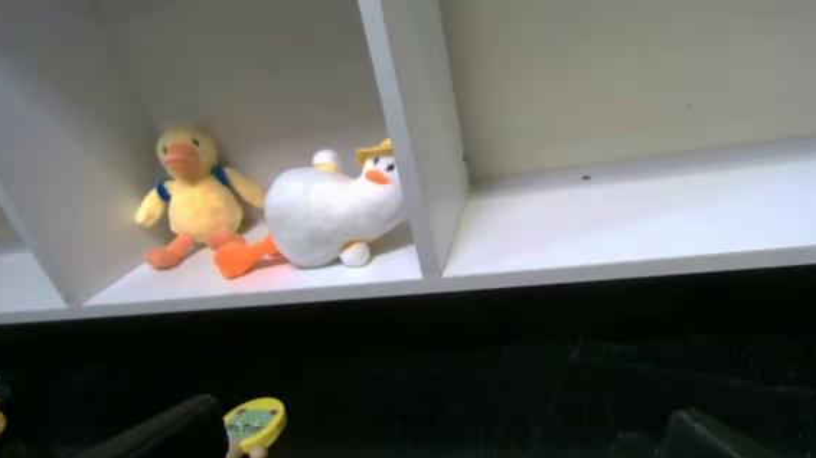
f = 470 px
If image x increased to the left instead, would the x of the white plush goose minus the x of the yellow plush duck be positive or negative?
Negative
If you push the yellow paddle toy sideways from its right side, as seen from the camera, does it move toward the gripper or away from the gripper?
Away from the gripper
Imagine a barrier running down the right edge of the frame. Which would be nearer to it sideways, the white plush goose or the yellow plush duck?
The white plush goose
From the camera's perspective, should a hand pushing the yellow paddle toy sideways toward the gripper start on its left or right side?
Left
